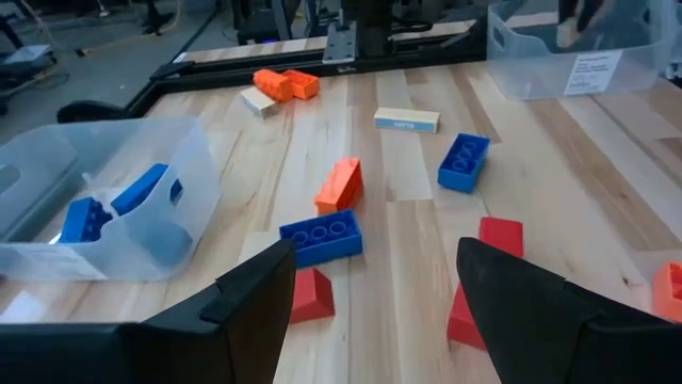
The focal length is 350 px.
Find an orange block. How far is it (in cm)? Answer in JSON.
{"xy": [337, 196], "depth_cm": 29.7}
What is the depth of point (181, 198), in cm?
29.1
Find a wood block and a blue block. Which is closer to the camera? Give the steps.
Wood block: at (391, 117), depth ~ 42.1 cm
Blue block: at (325, 236), depth ~ 28.2 cm
Depths: 28.2 < 42.1
Answer: blue block
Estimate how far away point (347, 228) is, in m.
0.292
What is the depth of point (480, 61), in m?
0.528
